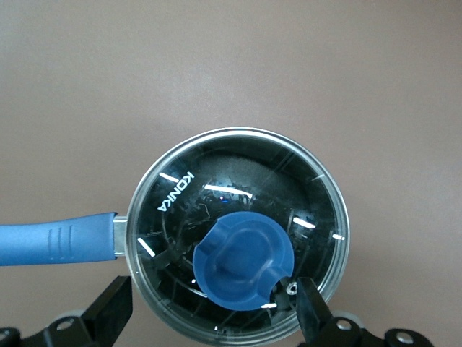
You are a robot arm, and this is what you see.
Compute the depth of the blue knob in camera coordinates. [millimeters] 173 mm.
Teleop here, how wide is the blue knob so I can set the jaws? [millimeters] 52 mm.
